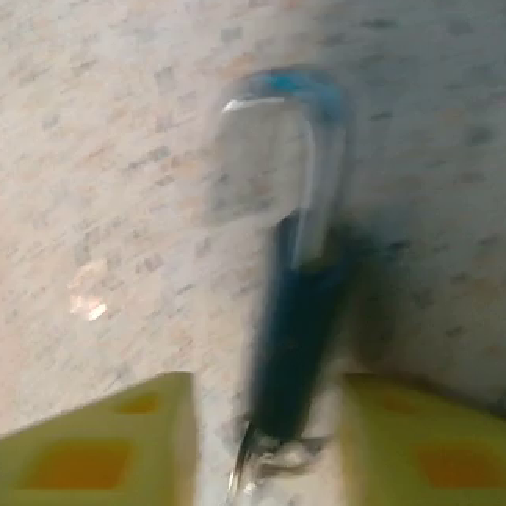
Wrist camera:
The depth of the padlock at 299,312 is 4 inches.
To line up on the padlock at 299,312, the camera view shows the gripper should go up.
